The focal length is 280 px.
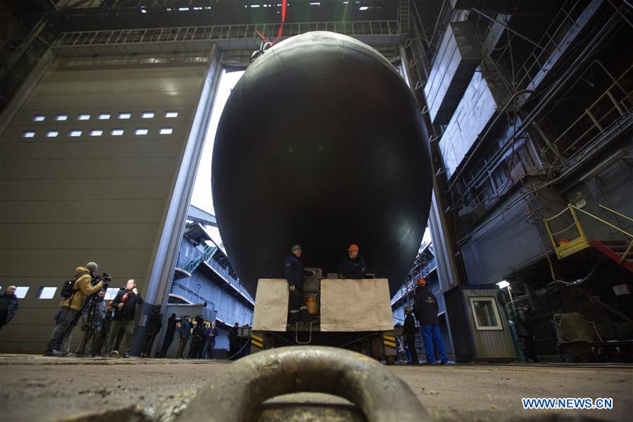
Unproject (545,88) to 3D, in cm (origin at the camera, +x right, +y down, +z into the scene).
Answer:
(722, -387, 892)

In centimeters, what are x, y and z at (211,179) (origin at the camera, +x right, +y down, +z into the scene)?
(-141, -43, 379)

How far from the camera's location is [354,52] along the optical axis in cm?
313

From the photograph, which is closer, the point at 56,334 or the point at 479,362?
the point at 56,334

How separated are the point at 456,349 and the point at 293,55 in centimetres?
807

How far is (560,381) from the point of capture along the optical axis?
1.76 m

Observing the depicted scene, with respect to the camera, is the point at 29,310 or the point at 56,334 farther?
the point at 29,310

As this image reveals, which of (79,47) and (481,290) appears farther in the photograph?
(79,47)

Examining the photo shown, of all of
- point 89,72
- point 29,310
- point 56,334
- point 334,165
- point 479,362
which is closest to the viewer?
point 334,165

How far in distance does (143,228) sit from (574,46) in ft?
48.5

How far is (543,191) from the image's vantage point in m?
8.49

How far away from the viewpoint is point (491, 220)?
10273 millimetres

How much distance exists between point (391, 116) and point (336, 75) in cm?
73

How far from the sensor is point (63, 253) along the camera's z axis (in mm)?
10086

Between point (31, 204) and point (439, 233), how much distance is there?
16.0m

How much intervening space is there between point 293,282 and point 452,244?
11556 mm

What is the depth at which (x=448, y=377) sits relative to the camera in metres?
2.06

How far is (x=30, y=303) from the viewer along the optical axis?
9.37 metres

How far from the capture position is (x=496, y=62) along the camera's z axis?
11.0 m

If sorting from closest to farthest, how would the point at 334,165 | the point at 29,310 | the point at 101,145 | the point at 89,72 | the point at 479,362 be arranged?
the point at 334,165 < the point at 479,362 < the point at 29,310 < the point at 101,145 < the point at 89,72

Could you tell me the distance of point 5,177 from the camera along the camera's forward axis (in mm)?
11844

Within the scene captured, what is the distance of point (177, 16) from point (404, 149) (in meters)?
19.2

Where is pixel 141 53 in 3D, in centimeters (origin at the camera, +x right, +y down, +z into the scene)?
(-970, -876, 1570)
